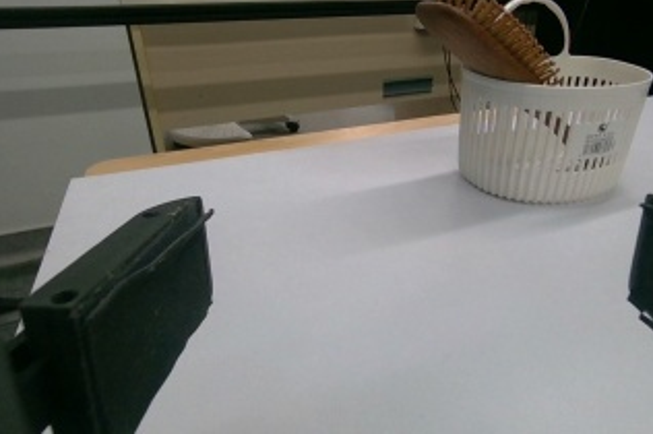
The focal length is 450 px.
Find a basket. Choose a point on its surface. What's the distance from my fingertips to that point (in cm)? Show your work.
Where the fingertips would meet: pixel (408, 215), depth ≈ 11.4 cm
Basket: pixel (544, 135), depth ≈ 34.4 cm
Forward = object depth - fingertip depth = 34.4 - 11.4 = 23.0 cm
Right of the fingertips ≈ 12.4 cm
Down from the fingertips ≈ -4.6 cm
Straight-line distance = √(forward² + right² + down²) = √(23.0² + 12.4² + (-4.6)²) = 26.5 cm
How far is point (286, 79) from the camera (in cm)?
151.1
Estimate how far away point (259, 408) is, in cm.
20.2
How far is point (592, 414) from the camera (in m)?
0.200
